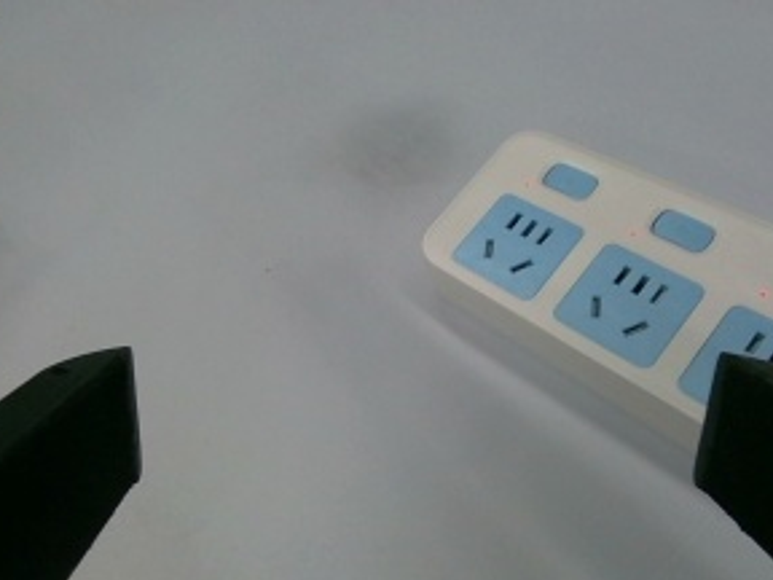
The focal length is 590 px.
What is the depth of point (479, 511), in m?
0.195
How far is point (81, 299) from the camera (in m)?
0.292
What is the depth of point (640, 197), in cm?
19.9
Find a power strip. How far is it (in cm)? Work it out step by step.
Position in the image: (634, 277)
Edge pixels: (640, 415), (725, 207)
Size in the image = sqrt((725 - 640)**2 + (415 - 207)**2) = 225 px
Physical size ~ 7.4 cm
Distance from the camera = focal length * physical size / size in the image = 590 * 7.4 / 225 = 19.4 cm
